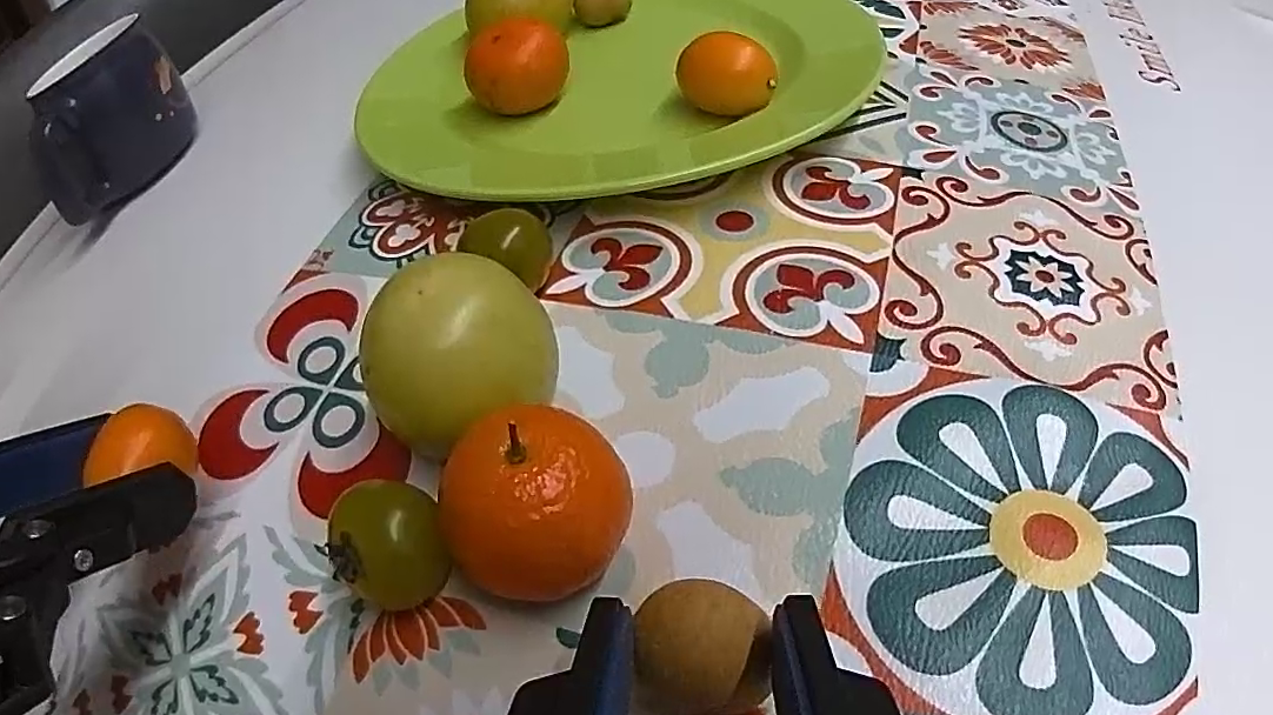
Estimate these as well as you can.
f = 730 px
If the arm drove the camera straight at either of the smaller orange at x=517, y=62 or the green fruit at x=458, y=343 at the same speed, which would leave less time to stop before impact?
the green fruit
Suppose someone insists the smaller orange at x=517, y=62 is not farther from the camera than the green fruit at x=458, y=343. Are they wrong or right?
wrong
